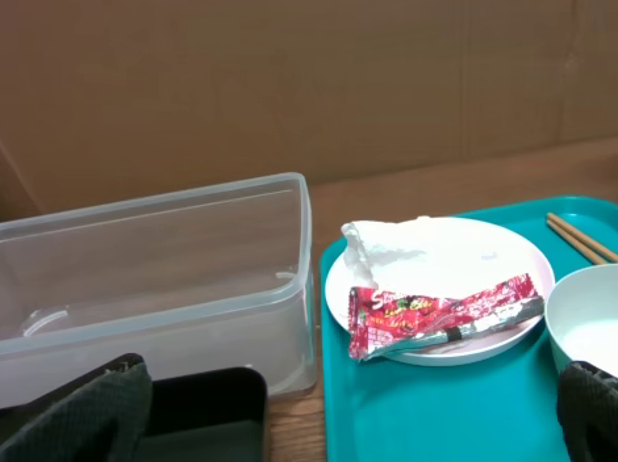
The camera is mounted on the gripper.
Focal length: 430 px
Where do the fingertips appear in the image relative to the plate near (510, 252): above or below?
below
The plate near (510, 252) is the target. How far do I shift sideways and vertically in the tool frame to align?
right by 14 centimeters; down by 12 centimeters
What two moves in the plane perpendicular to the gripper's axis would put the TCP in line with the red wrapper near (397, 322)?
right by 3 centimeters; down by 12 centimeters
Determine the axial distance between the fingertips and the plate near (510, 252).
26 centimeters
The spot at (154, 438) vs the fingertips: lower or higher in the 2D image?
lower
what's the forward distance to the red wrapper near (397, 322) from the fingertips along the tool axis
16 centimeters
